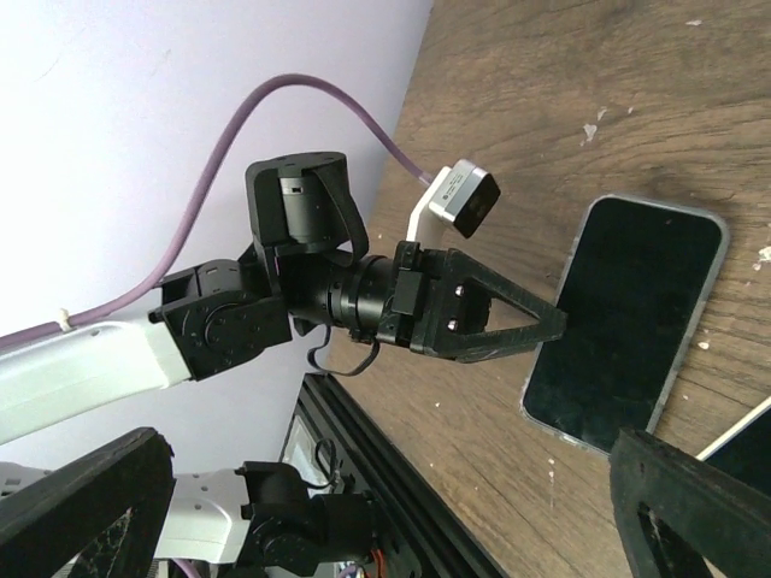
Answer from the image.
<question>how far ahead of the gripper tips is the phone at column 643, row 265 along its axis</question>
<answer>Approximately 0.18m.</answer>
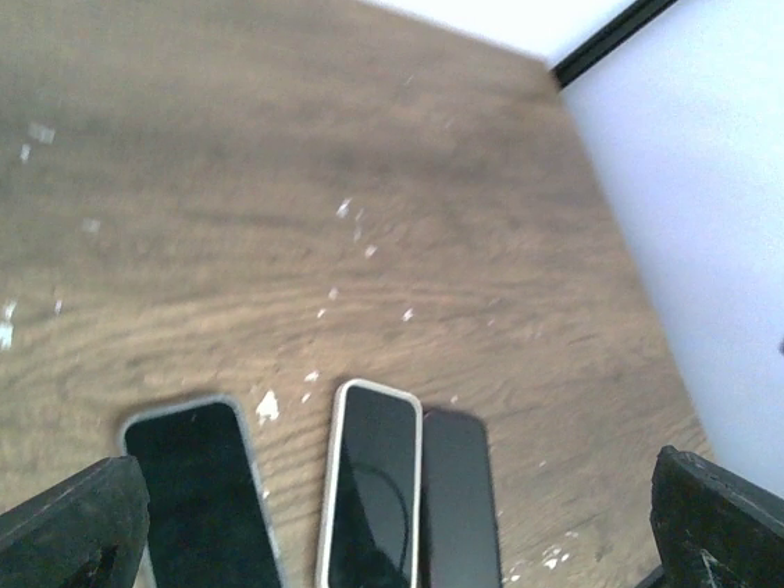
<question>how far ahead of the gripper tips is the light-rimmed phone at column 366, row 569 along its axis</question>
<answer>Approximately 0.18m.</answer>
